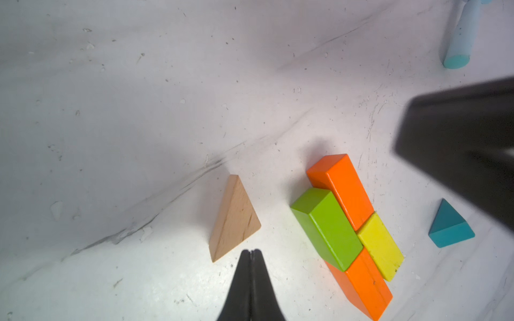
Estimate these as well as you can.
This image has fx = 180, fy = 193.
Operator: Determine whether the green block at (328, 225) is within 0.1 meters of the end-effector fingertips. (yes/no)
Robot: Yes
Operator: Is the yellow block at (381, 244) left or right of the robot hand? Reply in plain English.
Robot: Right, I think.
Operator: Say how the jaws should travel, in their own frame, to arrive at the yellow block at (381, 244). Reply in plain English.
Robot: Go 0.122 meters right, 0.057 meters down and 0.055 meters forward.
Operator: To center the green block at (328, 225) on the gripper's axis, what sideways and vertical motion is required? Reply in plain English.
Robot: To line the gripper up with the green block at (328, 225) in its own frame, it should move 0.063 meters right and 0.027 meters down.
